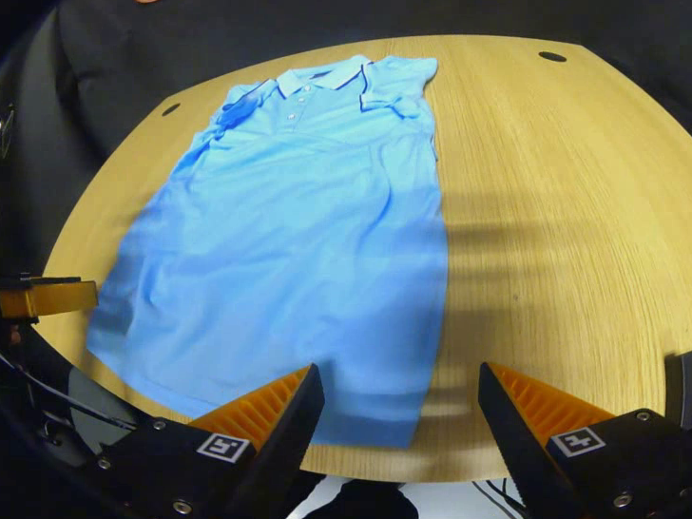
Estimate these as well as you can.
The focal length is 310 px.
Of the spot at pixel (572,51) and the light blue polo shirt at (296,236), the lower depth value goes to the light blue polo shirt at (296,236).
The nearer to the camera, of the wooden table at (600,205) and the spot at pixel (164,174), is the wooden table at (600,205).
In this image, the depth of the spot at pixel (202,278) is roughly 24.2 centimetres.
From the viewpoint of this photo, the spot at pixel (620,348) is 12.9 centimetres away.
